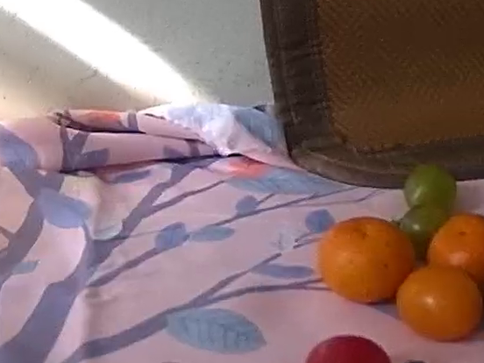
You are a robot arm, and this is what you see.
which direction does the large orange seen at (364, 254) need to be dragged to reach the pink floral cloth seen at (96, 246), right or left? Left.
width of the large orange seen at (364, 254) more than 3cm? Yep.
